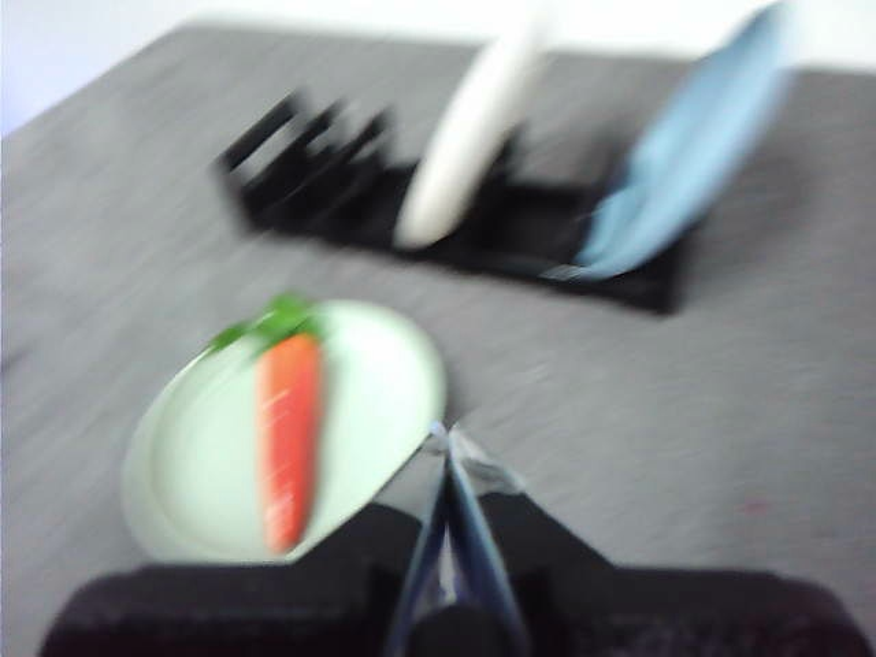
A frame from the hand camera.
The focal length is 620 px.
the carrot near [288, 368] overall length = 14.2 centimeters
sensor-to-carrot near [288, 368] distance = 41.8 centimeters
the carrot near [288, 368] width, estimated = 3.5 centimeters
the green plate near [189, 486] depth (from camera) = 40.8 centimeters
